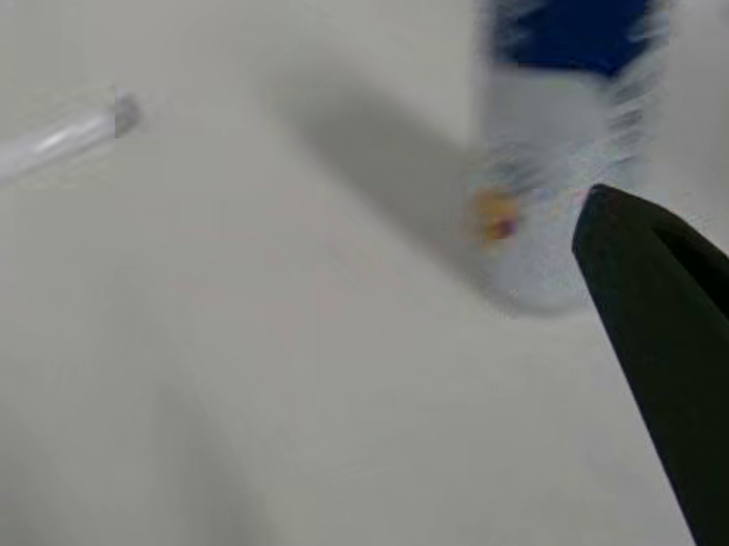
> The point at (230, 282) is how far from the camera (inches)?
15.5 inches
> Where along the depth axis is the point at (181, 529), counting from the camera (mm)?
322 millimeters
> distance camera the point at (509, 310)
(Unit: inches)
14.7 inches
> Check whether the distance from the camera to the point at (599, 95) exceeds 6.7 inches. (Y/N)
Y
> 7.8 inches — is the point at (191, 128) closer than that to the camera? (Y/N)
N
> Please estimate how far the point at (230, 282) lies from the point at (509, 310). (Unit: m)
0.103 meters
